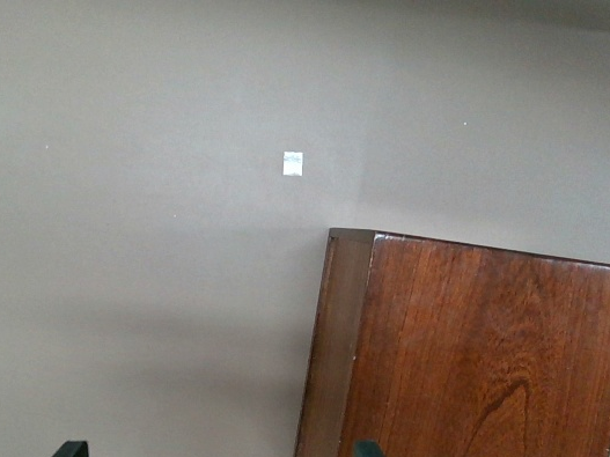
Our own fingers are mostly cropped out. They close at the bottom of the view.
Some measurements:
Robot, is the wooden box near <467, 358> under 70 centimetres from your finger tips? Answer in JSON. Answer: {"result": true}
